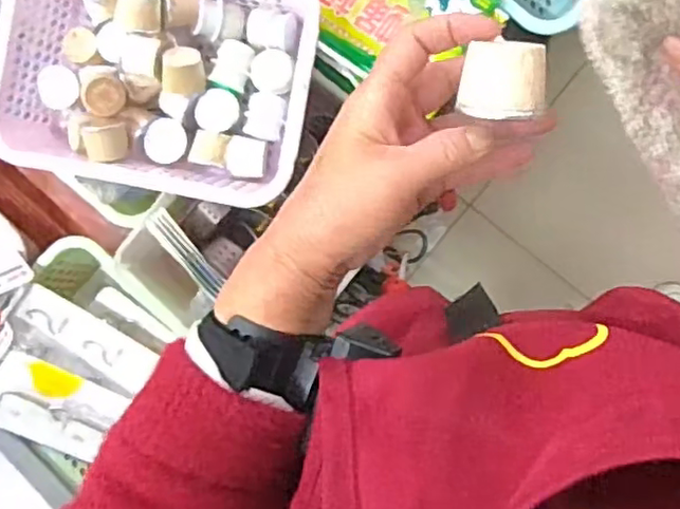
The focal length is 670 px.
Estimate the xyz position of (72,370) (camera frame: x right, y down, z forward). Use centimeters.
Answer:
(-29.5, 12.7, 77.1)

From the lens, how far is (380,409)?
23.8cm

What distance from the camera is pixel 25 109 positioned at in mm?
687

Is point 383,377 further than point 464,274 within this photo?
No

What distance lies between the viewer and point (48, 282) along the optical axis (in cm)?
78.2

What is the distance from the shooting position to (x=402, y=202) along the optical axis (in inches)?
12.33

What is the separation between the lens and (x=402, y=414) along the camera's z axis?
0.24 metres

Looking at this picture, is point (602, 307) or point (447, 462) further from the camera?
point (602, 307)

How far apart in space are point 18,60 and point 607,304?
2.032 feet

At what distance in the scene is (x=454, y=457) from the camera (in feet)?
0.75

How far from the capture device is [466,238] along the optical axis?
1238 millimetres

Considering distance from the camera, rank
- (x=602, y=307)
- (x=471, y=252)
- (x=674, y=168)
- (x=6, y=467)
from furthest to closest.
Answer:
(x=471, y=252)
(x=6, y=467)
(x=602, y=307)
(x=674, y=168)

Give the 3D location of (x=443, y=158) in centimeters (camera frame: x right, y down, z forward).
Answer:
(4.9, -4.5, 30.7)

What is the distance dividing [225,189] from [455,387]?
1.397ft

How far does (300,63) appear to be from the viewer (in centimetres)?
61.2

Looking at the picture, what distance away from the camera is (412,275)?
4.109 ft

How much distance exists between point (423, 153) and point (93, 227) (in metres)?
0.61

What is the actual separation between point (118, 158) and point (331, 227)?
1.364 ft

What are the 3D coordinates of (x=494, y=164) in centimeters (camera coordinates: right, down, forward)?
(8.1, -4.7, 34.3)

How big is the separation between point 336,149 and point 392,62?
49mm

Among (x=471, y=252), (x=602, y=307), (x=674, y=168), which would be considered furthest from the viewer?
(x=471, y=252)

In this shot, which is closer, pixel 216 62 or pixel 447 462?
pixel 447 462

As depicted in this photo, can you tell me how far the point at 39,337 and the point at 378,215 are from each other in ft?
1.90
